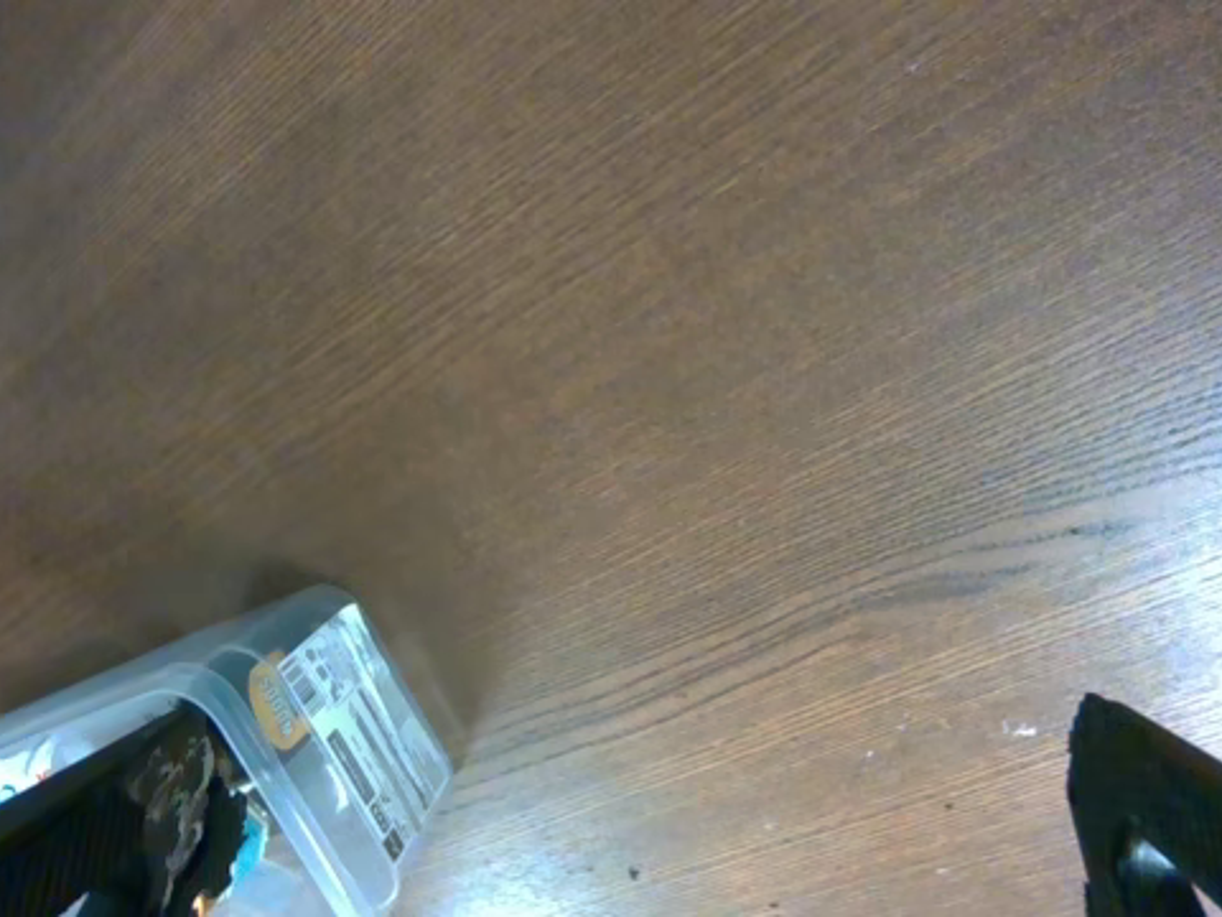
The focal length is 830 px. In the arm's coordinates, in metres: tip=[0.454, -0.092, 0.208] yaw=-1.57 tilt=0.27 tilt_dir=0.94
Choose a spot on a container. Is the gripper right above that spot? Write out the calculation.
Container: at (291, 676)
Where the gripper would land: (745, 399)
Offset right in the image ~ -0.151 m
Offset up in the image ~ -0.095 m
Image right, in the arm's axes = (cos(yaw), sin(yaw)) = (cos(-1.57), sin(-1.57)) = (0.001, -1.000)
Image up, in the arm's axes = (-sin(yaw), cos(yaw)) = (1.000, 0.001)
Move = offset right * image right + offset up * image up = -0.151 * (0.001, -1.000) + (-0.095) * (1.000, 0.001) = (-0.095, 0.151) m
New position = tip + move = (0.454, -0.092) + (-0.095, 0.151) = (0.359, 0.059) m
Length of the move = sqrt((-0.095)**2 + 0.151**2) = 0.178 m
Lined up (within 0.02 m)? 0.178 >= 0.02, so no
